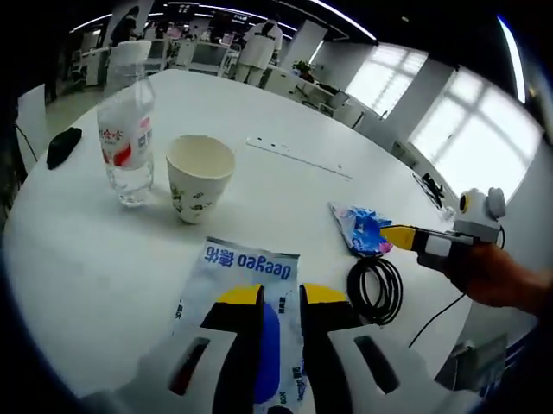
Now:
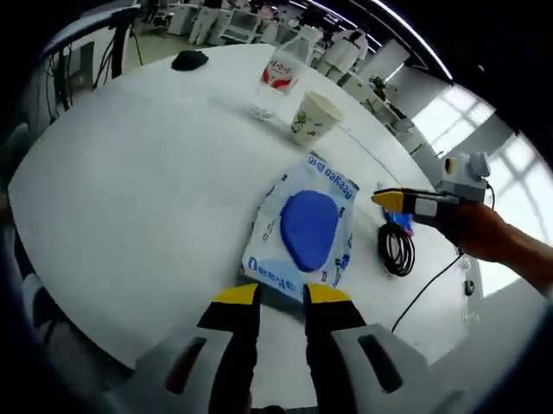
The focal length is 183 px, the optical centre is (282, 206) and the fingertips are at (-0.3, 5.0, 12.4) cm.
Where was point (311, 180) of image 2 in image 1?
[219, 287]
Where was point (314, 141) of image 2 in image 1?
[210, 208]
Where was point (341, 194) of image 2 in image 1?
[274, 278]
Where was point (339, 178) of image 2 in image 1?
[262, 261]
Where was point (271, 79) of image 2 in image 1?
[110, 157]
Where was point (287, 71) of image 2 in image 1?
[117, 136]
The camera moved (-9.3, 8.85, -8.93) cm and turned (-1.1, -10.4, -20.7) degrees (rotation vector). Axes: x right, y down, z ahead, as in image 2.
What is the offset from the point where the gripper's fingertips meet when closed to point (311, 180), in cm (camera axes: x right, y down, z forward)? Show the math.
In image 1: (219, 287)
Lens distortion: too large to triangulate
Estimated depth ~ 25.0 cm
Right of the camera = (x - centre x) * depth / focal length = (311 - 282) * 25.0 / 183 = 4.0 cm
Down from the camera = (y - centre y) * depth / focal length = (180 - 206) * 25.0 / 183 = -3.6 cm
Offset = (right, down, depth) - fingertips = (4.0, -3.6, 25.0) - (-0.3, 5.0, 12.4) = (4.3, -8.6, 12.6) cm
Is that point where the fingertips would close? no
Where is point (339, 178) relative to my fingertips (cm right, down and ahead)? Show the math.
In image 1: (262, 261)
Lens distortion: small
Without the rotation = (262, 261) rotated by (1.1, 10.4, 20.7) degrees = (277, 252)
Parallax in y = 252 - 178 = 74 px
Pixels from centre = 252 - 206 = 46 px
Depth = (focal length * move down - pixels from centre * move ahead) / parallax = (183 * 8.85 - 46 * (-8.93)) / 74 = (1619.55 - (-410.78)) / 74 = 2030.33 / 74 = 27.4 cm
Right of the camera ~ 8.8 cm
Down from the camera ~ -4.3 cm
Offset = (right, down, depth) - fingertips = (8.8, -4.3, 27.4) - (-0.3, 5.0, 12.4) = (9.1, -9.3, 15.0) cm
Is that point where the fingertips would close? no
